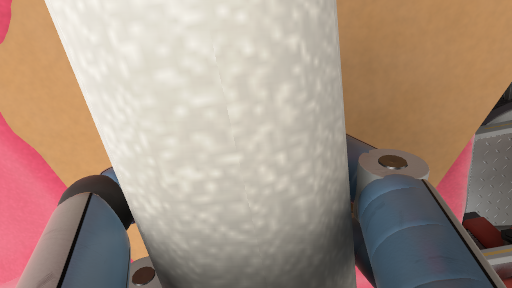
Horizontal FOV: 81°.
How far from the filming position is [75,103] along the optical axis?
0.730 ft

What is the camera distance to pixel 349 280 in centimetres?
7.4

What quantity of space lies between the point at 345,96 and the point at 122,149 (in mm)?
200

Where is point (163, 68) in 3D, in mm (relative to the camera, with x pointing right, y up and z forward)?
(-13, 11, 42)

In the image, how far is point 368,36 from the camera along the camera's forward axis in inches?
8.21

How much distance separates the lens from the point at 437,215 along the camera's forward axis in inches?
2.37

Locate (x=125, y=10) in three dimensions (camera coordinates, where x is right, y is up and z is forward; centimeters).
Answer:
(-1.7, 1.8, 4.0)

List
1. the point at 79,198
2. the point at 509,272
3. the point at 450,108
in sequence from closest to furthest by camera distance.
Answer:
the point at 79,198 → the point at 450,108 → the point at 509,272

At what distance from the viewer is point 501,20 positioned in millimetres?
207

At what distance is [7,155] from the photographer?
237 mm

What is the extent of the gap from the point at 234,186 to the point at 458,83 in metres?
0.241

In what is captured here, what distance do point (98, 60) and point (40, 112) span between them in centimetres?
22.6

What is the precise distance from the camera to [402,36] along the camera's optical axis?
0.687 feet

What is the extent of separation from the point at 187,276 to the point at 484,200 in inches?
40.81

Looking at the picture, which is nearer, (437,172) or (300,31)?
(300,31)

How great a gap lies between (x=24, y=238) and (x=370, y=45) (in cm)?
33.8

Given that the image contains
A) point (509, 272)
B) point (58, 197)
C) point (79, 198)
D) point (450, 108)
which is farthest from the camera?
point (509, 272)

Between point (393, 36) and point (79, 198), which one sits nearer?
point (79, 198)

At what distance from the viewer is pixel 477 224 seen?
69.6 cm

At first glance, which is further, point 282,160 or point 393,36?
point 393,36

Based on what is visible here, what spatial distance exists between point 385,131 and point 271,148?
0.712ft

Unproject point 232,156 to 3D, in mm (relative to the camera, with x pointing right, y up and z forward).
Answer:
(-4, -2, 47)

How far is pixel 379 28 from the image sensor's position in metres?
0.206
